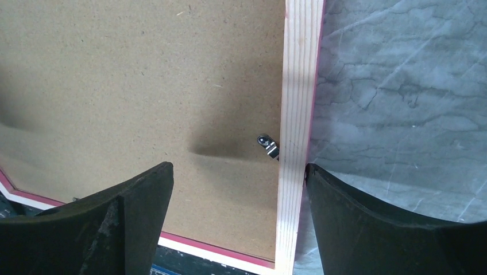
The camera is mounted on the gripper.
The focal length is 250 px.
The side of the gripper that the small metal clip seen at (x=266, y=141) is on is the right.
